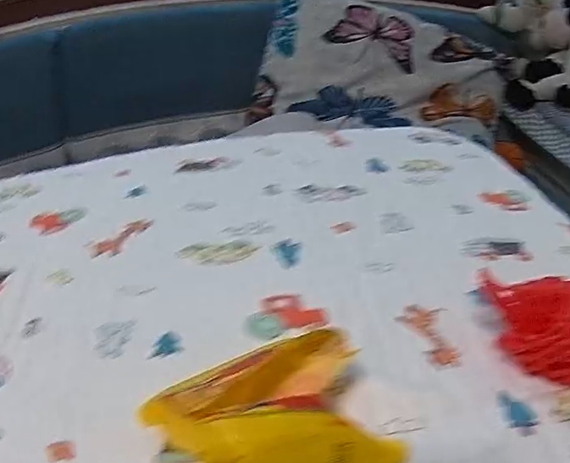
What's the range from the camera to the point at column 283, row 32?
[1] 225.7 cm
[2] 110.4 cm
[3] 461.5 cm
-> 2
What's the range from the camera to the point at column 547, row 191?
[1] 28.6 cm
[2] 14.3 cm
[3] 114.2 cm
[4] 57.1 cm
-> 3
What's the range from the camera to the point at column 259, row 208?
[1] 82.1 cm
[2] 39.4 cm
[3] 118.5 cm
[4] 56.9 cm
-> 2
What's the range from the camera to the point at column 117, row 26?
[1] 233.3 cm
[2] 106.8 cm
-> 2
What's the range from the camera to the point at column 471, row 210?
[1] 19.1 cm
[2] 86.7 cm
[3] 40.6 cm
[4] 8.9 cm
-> 3
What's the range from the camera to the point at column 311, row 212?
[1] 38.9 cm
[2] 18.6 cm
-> 1
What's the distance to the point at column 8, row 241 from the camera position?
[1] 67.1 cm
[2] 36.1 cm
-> 2
